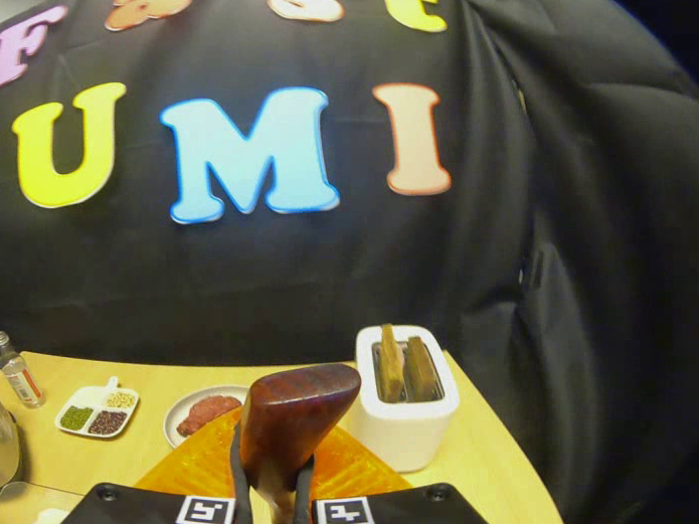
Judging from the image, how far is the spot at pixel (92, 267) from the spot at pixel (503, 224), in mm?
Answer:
Close to 955 millimeters.
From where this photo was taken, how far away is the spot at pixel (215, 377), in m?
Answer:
It's 0.540 meters away.
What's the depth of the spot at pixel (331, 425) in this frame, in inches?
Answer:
About 3.3 inches.
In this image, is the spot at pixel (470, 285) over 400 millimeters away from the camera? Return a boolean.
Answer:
true
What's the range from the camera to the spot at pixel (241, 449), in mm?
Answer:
It's 83 millimeters away.
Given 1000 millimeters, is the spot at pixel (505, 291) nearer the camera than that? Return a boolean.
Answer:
true
